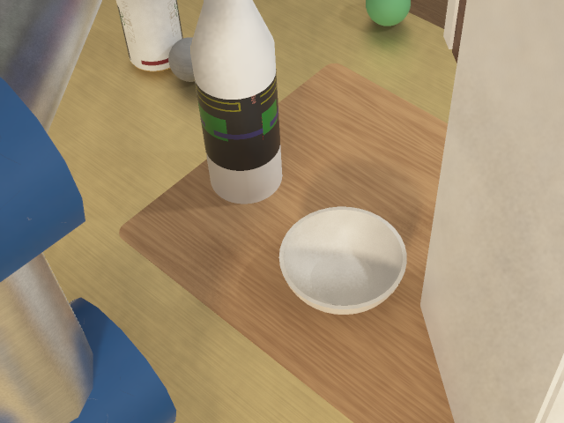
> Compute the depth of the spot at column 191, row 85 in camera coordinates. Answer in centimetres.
~79.0 centimetres
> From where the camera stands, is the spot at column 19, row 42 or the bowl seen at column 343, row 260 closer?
The spot at column 19, row 42
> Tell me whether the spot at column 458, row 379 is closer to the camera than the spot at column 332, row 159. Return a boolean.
True
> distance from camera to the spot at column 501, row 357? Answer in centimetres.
~44.3 centimetres
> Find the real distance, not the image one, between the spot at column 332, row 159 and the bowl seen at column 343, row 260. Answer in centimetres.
~10.8 centimetres
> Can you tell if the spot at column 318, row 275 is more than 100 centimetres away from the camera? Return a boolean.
False
